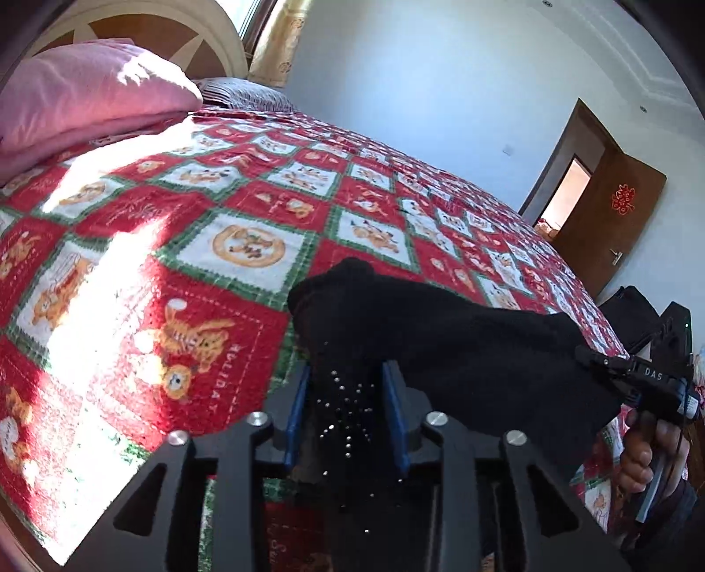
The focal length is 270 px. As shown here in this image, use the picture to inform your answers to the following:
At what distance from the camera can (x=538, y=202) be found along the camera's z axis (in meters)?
3.402

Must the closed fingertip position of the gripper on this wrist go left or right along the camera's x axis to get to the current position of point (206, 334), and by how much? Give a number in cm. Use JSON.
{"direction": "left", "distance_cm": 6.8}

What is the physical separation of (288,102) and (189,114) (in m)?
0.817

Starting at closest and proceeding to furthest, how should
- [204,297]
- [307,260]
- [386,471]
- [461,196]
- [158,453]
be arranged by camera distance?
1. [158,453]
2. [386,471]
3. [204,297]
4. [307,260]
5. [461,196]

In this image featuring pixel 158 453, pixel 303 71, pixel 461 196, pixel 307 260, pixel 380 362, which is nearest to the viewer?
pixel 158 453

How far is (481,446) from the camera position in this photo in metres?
0.065

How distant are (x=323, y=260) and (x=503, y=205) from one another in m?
1.492

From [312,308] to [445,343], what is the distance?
2.81 inches

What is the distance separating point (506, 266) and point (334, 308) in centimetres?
43.5

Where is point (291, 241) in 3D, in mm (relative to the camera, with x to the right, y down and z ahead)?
(-40, -45, 202)

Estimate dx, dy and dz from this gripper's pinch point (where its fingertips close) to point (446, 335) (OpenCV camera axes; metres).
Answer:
(0.055, -0.016, 0.007)

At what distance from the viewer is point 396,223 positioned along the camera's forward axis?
1.059 feet

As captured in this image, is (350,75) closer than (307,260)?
No

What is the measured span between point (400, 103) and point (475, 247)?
6.635 feet

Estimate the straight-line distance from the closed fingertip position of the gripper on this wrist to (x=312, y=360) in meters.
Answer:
0.026

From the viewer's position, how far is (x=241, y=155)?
12.54 inches

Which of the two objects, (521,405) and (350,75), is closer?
(521,405)

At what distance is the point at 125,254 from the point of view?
128 mm

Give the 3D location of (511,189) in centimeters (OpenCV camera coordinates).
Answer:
(159.4, -105.3, 204.7)

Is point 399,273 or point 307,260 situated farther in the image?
point 399,273

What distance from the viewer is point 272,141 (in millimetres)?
452

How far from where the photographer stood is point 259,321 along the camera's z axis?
0.139 metres

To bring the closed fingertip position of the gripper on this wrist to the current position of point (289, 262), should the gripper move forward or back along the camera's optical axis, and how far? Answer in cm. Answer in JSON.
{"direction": "forward", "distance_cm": 5.2}

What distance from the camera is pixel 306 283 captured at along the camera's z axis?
5.24 inches

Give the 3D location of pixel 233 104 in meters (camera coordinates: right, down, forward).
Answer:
(-0.393, -0.698, 0.715)

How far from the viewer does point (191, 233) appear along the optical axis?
166mm

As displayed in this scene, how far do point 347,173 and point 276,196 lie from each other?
0.223 metres
